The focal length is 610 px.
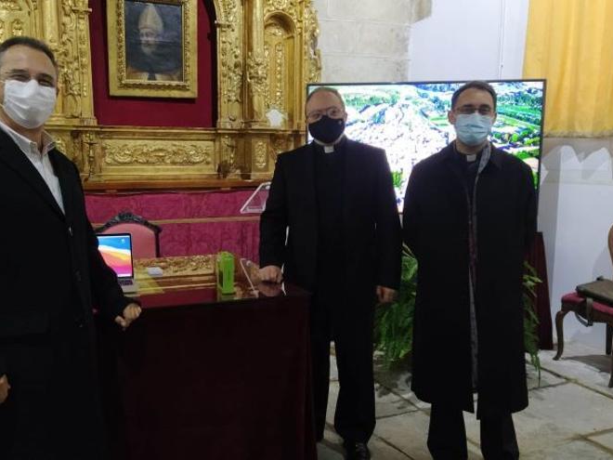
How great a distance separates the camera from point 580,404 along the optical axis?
11.3ft

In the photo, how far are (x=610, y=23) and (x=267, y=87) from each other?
8.95ft

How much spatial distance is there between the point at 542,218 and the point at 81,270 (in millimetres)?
3959

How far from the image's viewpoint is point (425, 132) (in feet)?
16.2

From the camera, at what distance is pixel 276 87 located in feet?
18.3

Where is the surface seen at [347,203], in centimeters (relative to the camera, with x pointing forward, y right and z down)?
(247, 16, -10)

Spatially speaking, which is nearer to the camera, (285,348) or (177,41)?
(285,348)

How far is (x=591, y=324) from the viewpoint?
3.90 metres

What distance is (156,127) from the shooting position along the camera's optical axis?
209 inches

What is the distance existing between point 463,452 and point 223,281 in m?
1.15

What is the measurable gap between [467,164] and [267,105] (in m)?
3.42

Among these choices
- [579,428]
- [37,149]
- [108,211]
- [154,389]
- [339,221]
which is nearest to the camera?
[37,149]

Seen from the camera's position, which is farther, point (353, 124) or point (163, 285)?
point (353, 124)

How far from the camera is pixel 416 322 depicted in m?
2.45

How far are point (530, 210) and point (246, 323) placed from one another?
118 centimetres

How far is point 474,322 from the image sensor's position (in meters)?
2.34

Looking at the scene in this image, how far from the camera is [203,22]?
217 inches

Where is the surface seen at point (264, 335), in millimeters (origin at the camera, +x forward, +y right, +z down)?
(2107, -146, 365)

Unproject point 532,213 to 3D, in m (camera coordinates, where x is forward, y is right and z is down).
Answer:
(2.40, 0.87, -0.06)

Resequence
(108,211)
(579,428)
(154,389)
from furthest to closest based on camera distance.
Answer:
(108,211), (579,428), (154,389)

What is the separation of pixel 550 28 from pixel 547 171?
102cm

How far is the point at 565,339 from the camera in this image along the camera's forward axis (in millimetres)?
4588

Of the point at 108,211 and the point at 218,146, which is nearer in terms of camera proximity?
the point at 108,211
